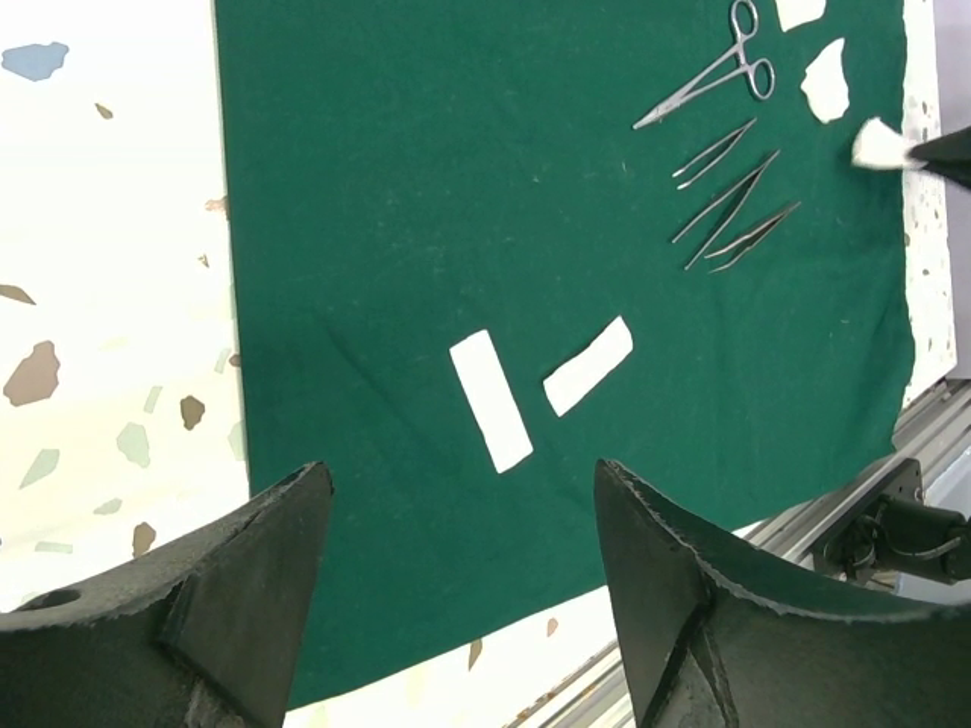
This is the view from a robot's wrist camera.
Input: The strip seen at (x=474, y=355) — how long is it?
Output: roughly 7.0 cm
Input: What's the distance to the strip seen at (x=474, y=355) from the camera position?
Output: roughly 29.0 cm
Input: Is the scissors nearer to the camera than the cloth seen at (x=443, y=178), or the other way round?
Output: the cloth
